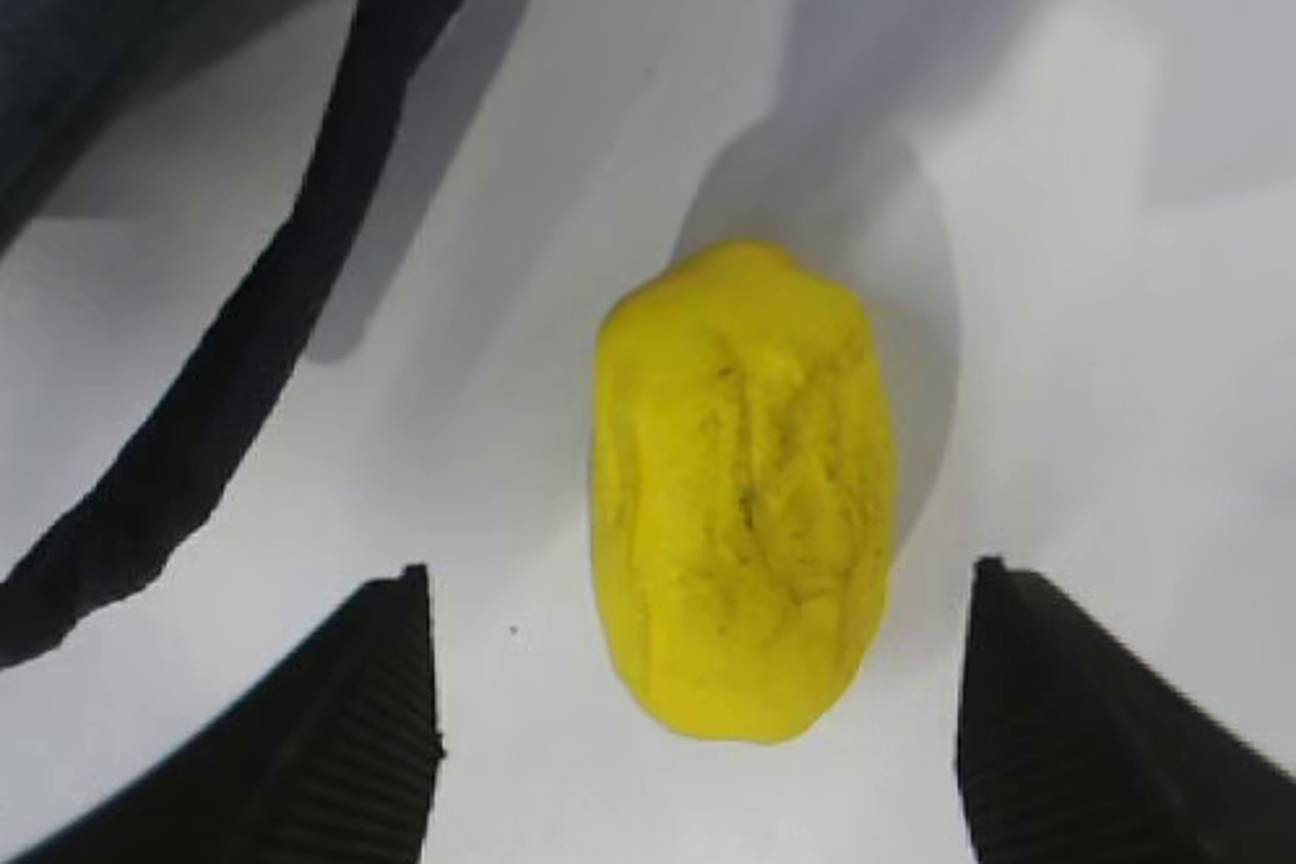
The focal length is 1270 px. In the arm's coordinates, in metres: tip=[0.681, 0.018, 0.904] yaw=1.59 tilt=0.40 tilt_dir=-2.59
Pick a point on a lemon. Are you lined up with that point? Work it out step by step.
Lemon: at (742, 495)
Going straight down, the gripper lands at: (762, 553)
Error right in the picture ≈ -0.003 m
Error up in the picture ≈ 0.007 m
Picture right, in the arm's axes = (cos(yaw), sin(yaw)) = (cos(1.59), sin(1.59)) = (-0.019, 1.000)
Picture up, in the arm's axes = (-sin(yaw), cos(yaw)) = (-1.000, -0.019)
Move = error right · picture right + error up · picture up = -0.003 · (-0.019, 1.000) + 0.007 · (-1.000, -0.019) = (-0.007, -0.003) m
Goal = tip + move = (0.681, 0.018) + (-0.007, -0.003) = (0.674, 0.015) m
Length of the move = √((-0.007)² + (-0.003)²) = 0.008 m
Lined up (within 0.02 m)? 0.008 < 0.02, so yes
